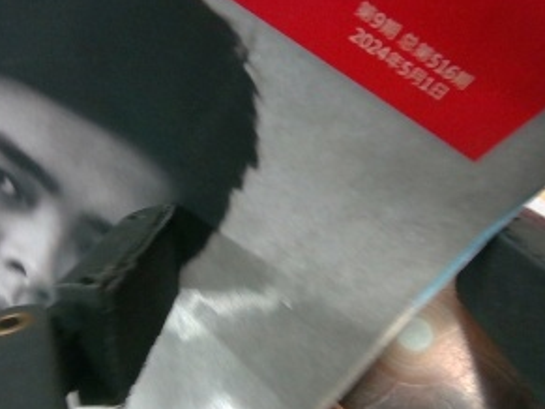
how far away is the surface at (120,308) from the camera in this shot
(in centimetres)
6.3 cm.
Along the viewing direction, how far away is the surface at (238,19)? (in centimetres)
9.2 cm.
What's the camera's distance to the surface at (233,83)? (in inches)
3.8 in.
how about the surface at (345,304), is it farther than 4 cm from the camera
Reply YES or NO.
YES.
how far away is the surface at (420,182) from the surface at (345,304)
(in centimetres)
3.2 cm.
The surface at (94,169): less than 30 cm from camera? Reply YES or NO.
YES.
